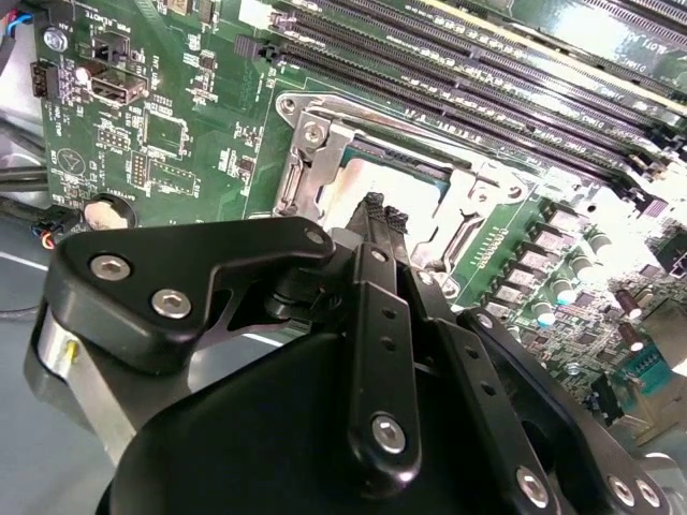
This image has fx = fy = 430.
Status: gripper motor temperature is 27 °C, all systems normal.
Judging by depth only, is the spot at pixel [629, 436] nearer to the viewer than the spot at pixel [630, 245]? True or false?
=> false
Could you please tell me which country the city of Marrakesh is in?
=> Morocco
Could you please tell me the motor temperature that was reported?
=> The reported gripper motor temperature is 27 °C.
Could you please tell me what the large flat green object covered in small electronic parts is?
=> A computer motherboard
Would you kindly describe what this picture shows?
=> A black robotic gripper reaches over a green circuit board, with its fingertips near a metal-framed processor socket.
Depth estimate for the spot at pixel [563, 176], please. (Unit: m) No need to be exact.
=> 0.16
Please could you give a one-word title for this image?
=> Electronics
